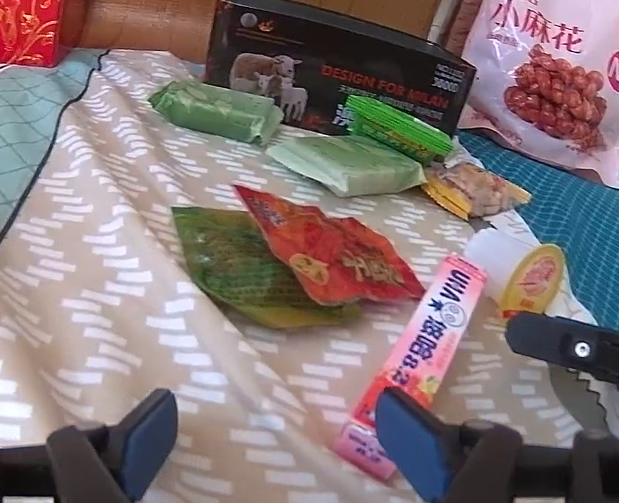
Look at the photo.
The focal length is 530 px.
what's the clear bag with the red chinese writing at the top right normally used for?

holding snack food

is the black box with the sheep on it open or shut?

the black box looks shut.

More than 75 centimetres between the camera and the surface at [111, 92]?

nope

From the camera, how far is the pink stick at [419, 350] in centimetres? Number only.

18.8

I'd like the distance from the camera to the surface at [538, 413]. Answer in centimetres. Number only.

20.9

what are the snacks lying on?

they're on a beige fabric with a pattern of short white dashes.

is the surface at [483, 405] closer than 8.5 centimetres to the camera

nope

